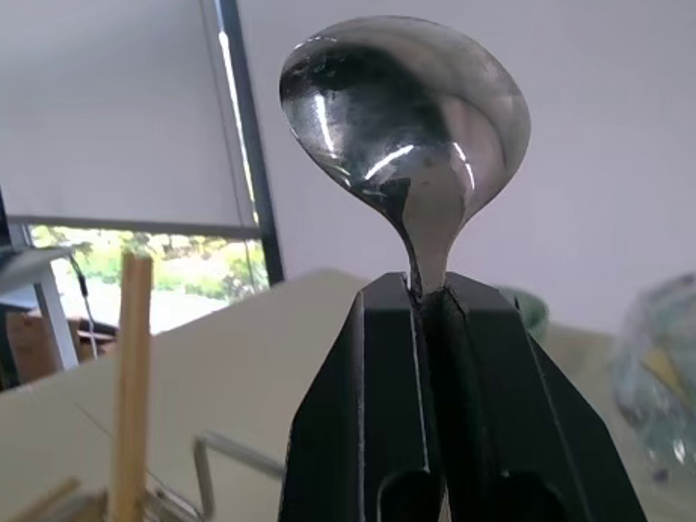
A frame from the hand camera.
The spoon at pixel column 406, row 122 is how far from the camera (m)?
Roughly 0.099 m.
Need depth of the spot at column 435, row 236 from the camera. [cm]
The spot at column 435, row 236 sits about 9.7 cm away.
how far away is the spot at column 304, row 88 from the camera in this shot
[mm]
Roughly 110 mm from the viewpoint.
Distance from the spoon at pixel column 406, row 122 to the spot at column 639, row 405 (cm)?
About 33.2 cm, straight-line.
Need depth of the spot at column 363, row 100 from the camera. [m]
Looks like 0.102 m.
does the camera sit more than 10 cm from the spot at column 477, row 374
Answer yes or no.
no
